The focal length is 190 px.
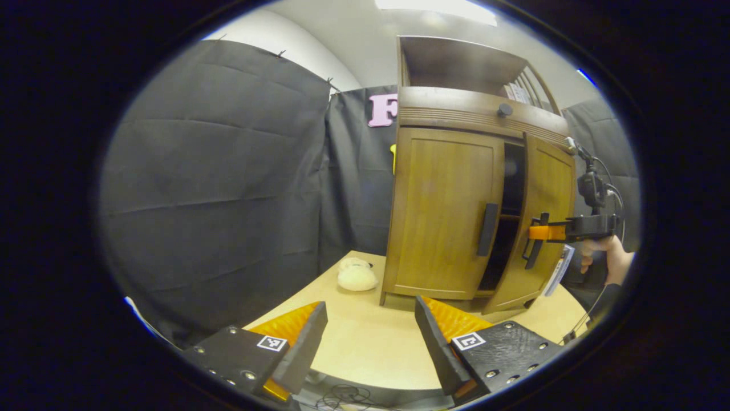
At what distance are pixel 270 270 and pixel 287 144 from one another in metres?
1.099

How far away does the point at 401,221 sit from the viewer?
45.6 cm

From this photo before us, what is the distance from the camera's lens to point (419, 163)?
0.421 meters

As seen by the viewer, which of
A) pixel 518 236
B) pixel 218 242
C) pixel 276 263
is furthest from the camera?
pixel 276 263

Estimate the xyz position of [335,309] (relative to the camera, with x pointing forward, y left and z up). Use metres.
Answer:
(0.494, 0.094, -0.363)

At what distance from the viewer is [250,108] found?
0.903 metres

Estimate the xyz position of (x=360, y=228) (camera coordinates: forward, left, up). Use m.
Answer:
(1.539, 0.033, -0.190)

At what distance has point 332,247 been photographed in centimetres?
159.5

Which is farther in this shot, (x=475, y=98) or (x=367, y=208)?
(x=367, y=208)

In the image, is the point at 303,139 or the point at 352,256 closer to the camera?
the point at 352,256

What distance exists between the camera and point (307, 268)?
4.797ft

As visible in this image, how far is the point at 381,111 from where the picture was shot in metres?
1.504

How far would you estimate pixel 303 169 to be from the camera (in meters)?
1.427

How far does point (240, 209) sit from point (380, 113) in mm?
1481

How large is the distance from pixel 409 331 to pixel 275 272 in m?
1.139

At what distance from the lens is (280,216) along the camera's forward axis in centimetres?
124.4

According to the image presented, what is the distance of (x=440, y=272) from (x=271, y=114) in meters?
1.498

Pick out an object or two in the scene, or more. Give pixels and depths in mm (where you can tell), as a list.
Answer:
- table (365, 354)
- wooden shoe cabinet (445, 108): 376 mm
